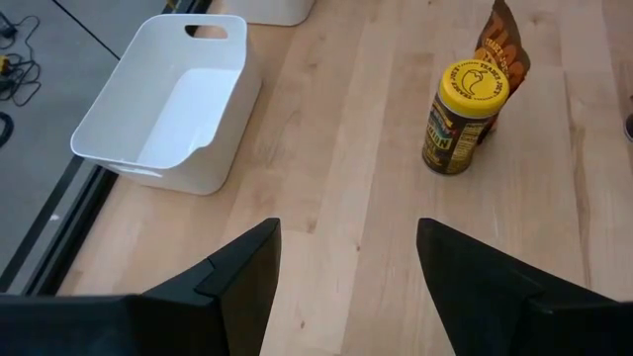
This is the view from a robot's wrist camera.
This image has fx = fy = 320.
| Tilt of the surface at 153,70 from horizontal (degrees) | 88 deg |
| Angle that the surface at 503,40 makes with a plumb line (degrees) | 11 deg |
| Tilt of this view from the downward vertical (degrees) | 28 deg |
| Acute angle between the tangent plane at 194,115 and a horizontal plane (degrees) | 2 deg |
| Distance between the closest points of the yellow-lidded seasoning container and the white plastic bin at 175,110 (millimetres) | 197 millimetres |
